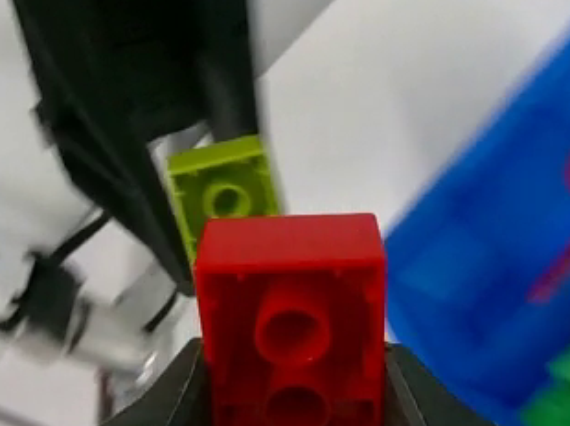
The red brick at 296,375 is at a depth of 12.5 cm.
Looking through the camera, the spot at 149,314 is about 73.6 cm away.
In this photo, of the spot at 456,235 and the spot at 182,276, the one closer to the camera is the spot at 182,276.
The spot at 41,70 has a depth from the camera of 24.0 cm.
The spot at 478,54 is farther from the camera than the spot at 543,404 by 19.4 cm.
Looking through the camera, the spot at 293,169 is about 67.5 cm away.
Between the spot at 456,235 and the red brick at 296,375, the distance is 29.8 cm.
